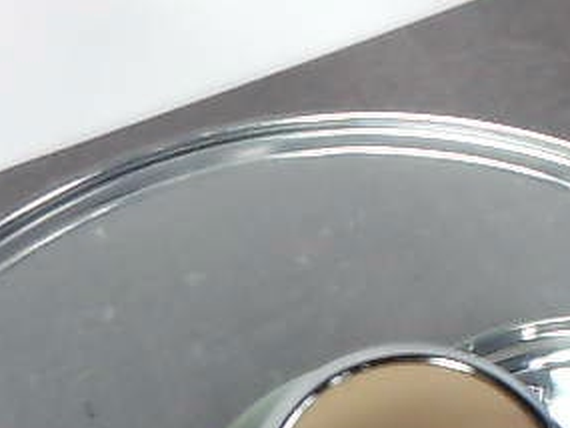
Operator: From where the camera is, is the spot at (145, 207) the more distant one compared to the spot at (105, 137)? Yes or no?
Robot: No
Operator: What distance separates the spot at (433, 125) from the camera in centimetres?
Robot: 20.0 cm
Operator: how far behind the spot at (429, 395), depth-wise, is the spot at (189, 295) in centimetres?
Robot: 9.3 cm
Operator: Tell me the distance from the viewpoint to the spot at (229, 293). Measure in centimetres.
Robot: 20.3 cm
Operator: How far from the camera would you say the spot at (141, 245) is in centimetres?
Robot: 20.0 cm
